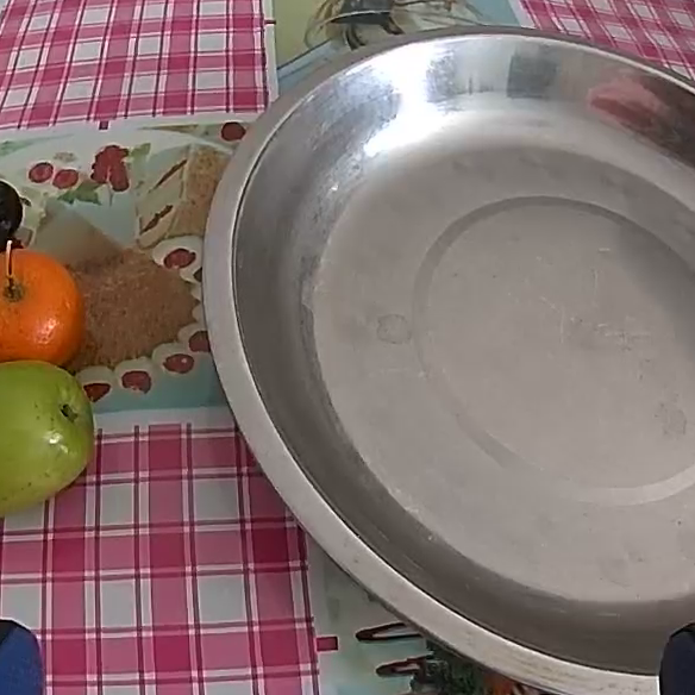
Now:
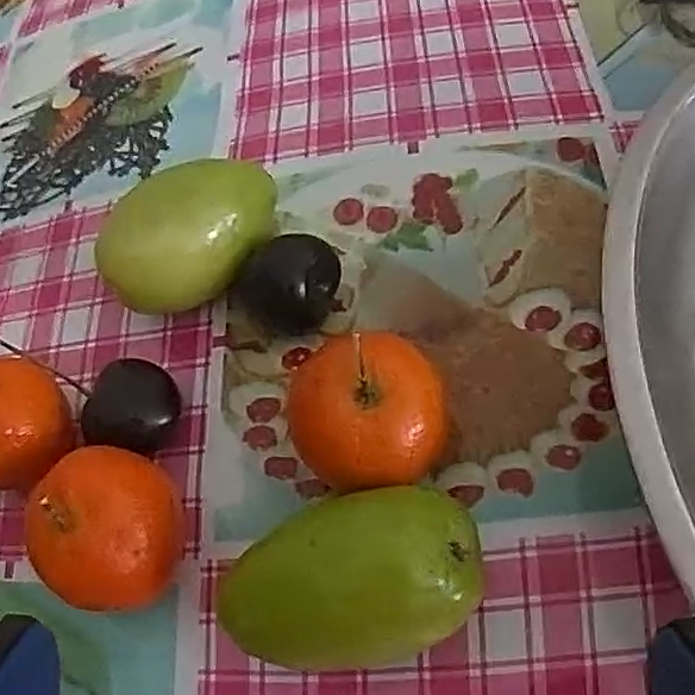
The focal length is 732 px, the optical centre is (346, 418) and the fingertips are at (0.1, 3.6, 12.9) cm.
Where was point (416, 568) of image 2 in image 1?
[32, 421]
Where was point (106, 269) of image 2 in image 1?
out of view
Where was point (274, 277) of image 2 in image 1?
out of view
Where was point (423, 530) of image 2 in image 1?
[38, 389]
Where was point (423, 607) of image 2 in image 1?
[38, 457]
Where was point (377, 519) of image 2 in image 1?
[3, 379]
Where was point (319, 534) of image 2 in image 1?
out of view
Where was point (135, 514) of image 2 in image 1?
out of view
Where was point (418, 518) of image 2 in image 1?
[36, 379]
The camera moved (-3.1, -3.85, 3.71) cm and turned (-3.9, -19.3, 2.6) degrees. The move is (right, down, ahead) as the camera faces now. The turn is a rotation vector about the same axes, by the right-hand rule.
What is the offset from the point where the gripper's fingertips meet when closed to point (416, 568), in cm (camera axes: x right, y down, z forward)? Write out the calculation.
In image 1: (32, 421)
Lens distortion: significant, but it mostly cancels in the depth
Corrected for the turn = (32, 421) rotated by (3.9, 19.3, -2.6) degrees = (295, 380)
Shift in y = 380 - 568 = -188 px
Pixels from centre = 380 - 418 = -38 px
Depth = (focal length × move down - pixels from centre × move ahead) / shift = (732 × (-3.85) - (-38) × 3.71) / (-188) = (-2818.2 - (-140.98)) / (-188) = -2677.22 / (-188) = 14.2 cm
Right of the camera = (x - centre x) × depth / focal length = (416 - 346) × 14.2 / 732 = 1.4 cm
Down from the camera = (y - centre y) × depth / focal length = (568 - 418) × 14.2 / 732 = 2.9 cm
Offset = (right, down, depth) - fingertips = (1.4, 2.9, 14.2) - (0.1, 3.6, 12.9) = (1.3, -0.7, 1.3) cm
Between the fingers? maybe
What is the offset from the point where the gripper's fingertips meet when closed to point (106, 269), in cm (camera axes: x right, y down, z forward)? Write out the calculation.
In image 1: out of view, so can't triangulate
Depth ≈ 18.9 cm
Right of the camera ≈ -6.5 cm
Down from the camera ≈ -4.0 cm
Offset = (right, down, depth) - fingertips = (-6.5, -4.0, 18.9) - (0.1, 3.6, 12.9) = (-6.6, -7.6, 6.0) cm
Between the fingers? no
